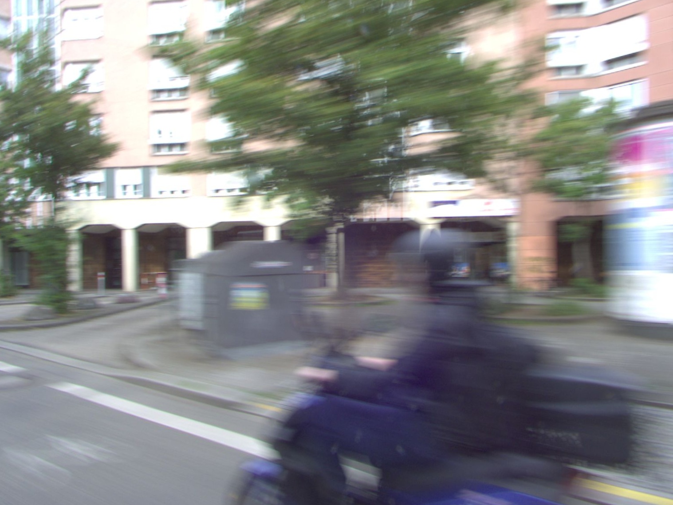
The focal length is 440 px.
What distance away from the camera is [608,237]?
71.6ft

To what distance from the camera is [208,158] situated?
694 centimetres

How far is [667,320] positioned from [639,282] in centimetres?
77

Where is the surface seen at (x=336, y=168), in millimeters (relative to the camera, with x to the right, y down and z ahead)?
(-8, -1293, 7053)

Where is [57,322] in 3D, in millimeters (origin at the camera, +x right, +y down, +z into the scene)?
(-7202, 1744, 11204)

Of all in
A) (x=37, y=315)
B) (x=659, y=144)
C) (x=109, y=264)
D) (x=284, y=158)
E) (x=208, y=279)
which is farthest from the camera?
(x=109, y=264)

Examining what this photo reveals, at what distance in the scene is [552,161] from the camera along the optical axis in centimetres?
1049

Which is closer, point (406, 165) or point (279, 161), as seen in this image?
point (279, 161)

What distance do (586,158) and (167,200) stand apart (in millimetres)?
18928

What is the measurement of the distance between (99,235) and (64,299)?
14.5 metres

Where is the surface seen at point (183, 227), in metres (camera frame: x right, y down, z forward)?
(-8.75, -1.38, 24.90)

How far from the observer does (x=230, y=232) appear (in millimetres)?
24542

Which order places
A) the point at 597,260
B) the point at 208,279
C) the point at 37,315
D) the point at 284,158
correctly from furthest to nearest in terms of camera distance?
1. the point at 597,260
2. the point at 37,315
3. the point at 208,279
4. the point at 284,158

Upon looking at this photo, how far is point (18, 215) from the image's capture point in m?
20.7

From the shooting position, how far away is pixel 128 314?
13.1 metres

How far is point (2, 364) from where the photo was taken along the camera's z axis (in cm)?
690

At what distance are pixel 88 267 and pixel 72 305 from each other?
14.6 meters

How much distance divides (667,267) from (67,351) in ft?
35.8

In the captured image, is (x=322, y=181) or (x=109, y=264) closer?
(x=322, y=181)

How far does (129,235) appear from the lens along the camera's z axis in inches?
892

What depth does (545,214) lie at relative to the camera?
794 inches

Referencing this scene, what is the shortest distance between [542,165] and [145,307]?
13.2 m

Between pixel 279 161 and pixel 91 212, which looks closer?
pixel 279 161
